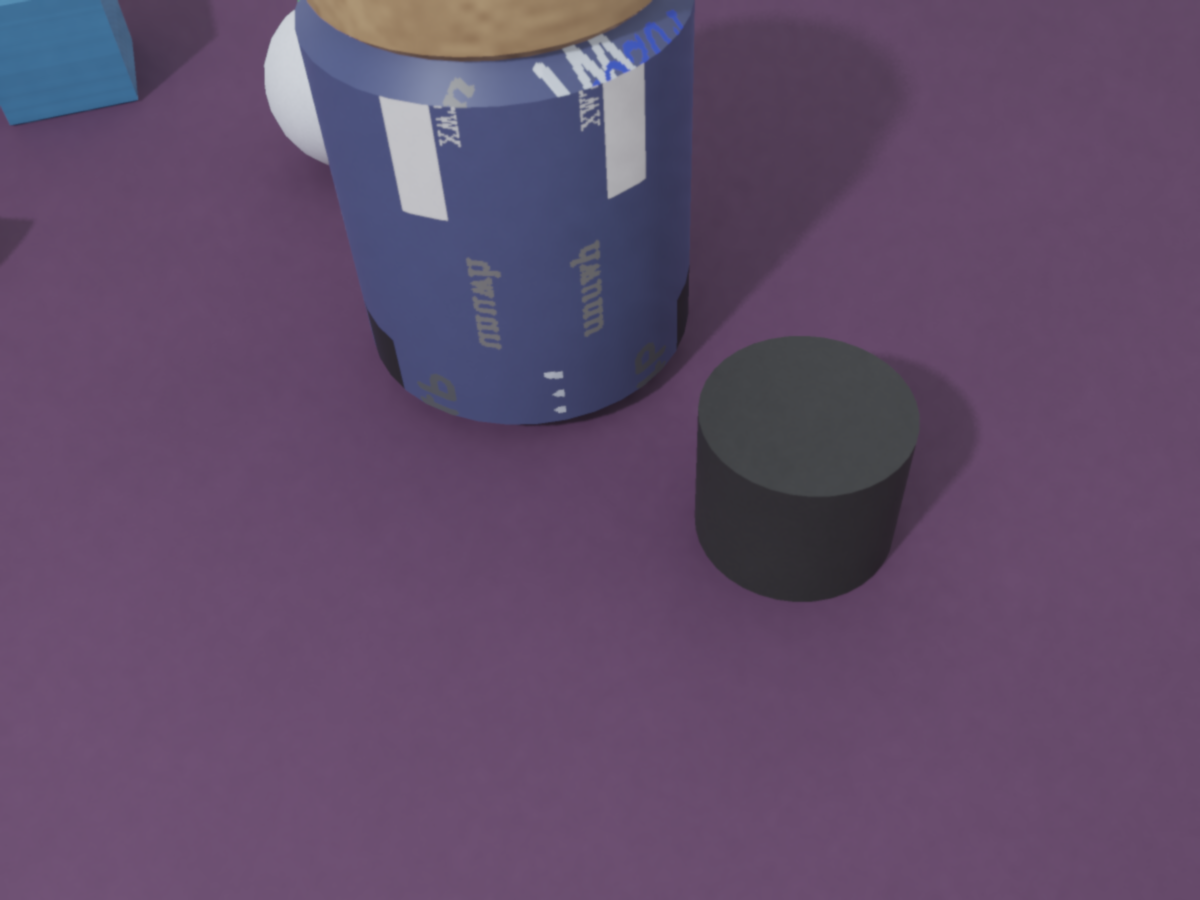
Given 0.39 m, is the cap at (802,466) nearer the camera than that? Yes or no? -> yes
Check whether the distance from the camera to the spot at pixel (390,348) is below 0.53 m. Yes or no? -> yes
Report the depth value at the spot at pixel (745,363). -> 0.211 m
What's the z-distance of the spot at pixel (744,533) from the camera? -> 0.204 m
